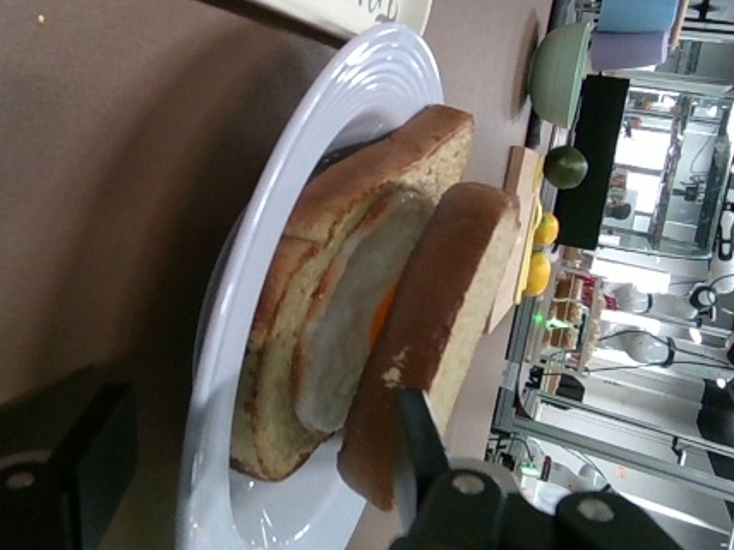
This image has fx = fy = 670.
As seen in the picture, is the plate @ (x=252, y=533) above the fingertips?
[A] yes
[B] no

[B] no

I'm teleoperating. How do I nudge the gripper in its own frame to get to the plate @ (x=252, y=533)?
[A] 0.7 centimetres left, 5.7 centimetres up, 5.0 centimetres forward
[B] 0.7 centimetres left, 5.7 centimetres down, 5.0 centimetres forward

[B] 0.7 centimetres left, 5.7 centimetres down, 5.0 centimetres forward

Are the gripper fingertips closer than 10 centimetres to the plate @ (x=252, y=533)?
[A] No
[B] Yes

[B] Yes

